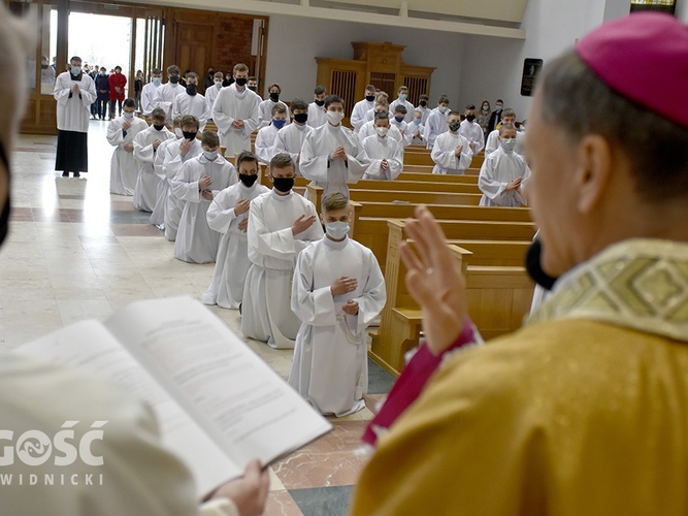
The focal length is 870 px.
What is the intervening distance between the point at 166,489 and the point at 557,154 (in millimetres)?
711

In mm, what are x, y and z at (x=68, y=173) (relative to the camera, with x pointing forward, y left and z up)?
(15801, 5026, 1534)

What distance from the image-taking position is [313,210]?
8155 millimetres

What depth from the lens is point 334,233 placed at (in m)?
6.46

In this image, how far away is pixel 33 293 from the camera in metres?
8.40

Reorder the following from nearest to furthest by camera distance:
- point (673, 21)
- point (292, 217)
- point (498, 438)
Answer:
1. point (498, 438)
2. point (673, 21)
3. point (292, 217)

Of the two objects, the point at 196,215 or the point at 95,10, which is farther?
the point at 95,10

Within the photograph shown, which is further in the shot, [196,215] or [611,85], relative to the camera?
[196,215]

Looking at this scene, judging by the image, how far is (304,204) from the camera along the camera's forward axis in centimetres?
818

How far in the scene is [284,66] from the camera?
23335 millimetres

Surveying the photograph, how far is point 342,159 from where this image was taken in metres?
11.0

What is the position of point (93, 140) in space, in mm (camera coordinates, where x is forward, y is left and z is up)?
(21810, 6313, 2949)

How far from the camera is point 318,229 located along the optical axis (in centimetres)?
795

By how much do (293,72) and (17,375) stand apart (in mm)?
22979

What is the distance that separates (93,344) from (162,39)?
73.3 ft

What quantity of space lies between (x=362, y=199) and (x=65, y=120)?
25.3ft

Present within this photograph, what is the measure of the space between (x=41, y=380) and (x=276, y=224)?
6.99 meters

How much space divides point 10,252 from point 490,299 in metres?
5.70

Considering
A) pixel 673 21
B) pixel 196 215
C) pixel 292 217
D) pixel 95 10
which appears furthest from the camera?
pixel 95 10

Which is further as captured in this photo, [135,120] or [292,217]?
[135,120]

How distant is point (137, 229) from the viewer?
474 inches

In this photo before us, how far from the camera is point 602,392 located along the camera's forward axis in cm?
109

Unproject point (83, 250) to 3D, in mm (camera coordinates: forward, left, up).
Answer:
(10327, 3113, 92)
